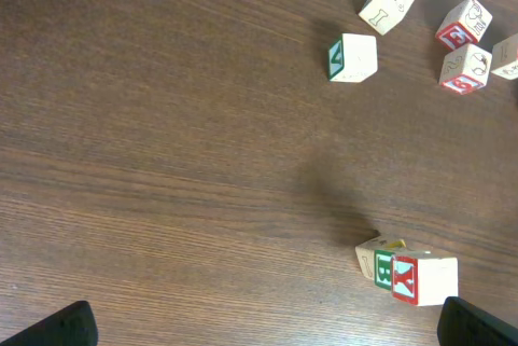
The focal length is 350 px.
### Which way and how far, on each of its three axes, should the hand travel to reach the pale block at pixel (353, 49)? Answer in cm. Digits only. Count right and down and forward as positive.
(+6.9, -5.4, +23.9)

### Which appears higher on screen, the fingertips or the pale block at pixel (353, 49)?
the pale block at pixel (353, 49)

